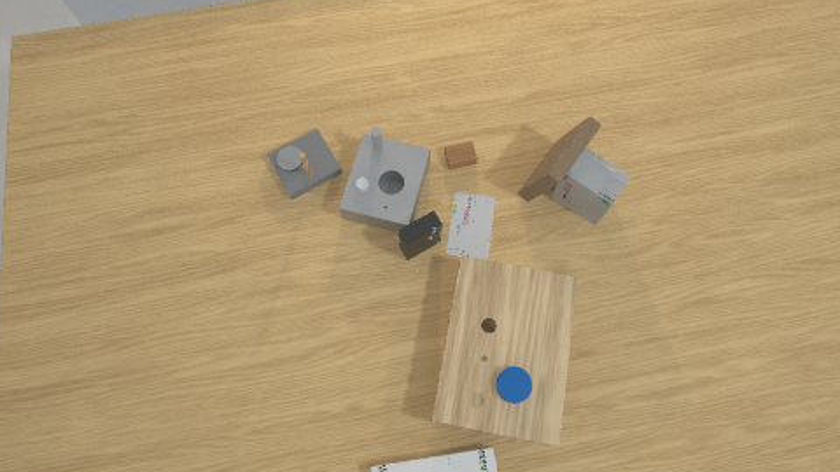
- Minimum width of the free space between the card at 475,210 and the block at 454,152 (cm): 3.4
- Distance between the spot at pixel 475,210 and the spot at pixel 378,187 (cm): 13.2
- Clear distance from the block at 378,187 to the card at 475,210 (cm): 4.3
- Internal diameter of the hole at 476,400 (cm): 1.7
